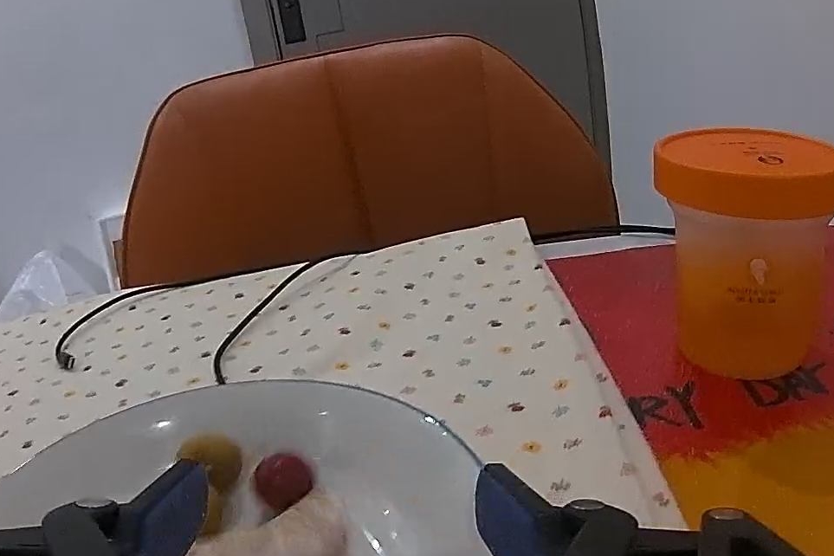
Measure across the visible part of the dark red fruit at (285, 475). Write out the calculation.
Physical size ~ 2.3 cm
Edge pixels: (259, 496), (304, 461)
Apparent size = sqrt((304 - 259)**2 + (496 - 461)**2) = 57 px
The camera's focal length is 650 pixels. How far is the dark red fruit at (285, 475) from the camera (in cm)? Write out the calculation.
Depth = focal length * physical size / apparent size = 650 * 2.3 / 57 = 26.2 cm
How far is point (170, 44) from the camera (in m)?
1.528
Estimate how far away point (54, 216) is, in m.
1.724
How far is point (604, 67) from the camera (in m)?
1.490
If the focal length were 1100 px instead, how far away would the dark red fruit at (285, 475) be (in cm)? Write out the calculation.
Depth = focal length * physical size / apparent size = 1100 * 2.3 / 57 = 44.4 cm
